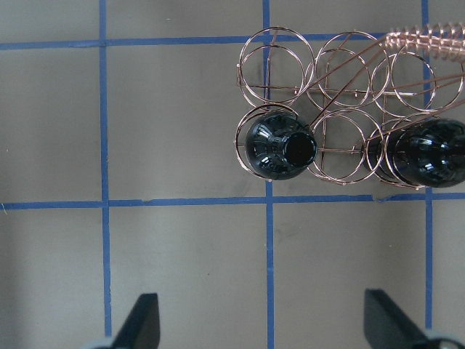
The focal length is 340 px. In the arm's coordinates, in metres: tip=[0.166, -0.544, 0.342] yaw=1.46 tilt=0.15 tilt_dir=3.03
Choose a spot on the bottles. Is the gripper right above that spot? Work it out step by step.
Bottles: at (280, 145)
Where the gripper would land: (243, 223)
Gap right in the picture ≈ 0.024 m
Gap up in the picture ≈ 0.082 m
Picture right, in the arm's axes = (cos(yaw), sin(yaw)) = (cos(1.46), sin(1.46)) = (0.111, 0.994)
Picture up, in the arm's axes = (-sin(yaw), cos(yaw)) = (-0.994, 0.111)
Move = gap right × picture right + gap up × picture up = 0.024 × (0.111, 0.994) + 0.082 × (-0.994, 0.111) = (-0.079, 0.033) m
New position = tip + move = (0.166, -0.544) + (-0.079, 0.033) = (0.087, -0.511) m
Length of the move = √((-0.079)² + 0.033²) = 0.086 m
Lined up (within 0.02 m)? 0.086 ≥ 0.02, so no
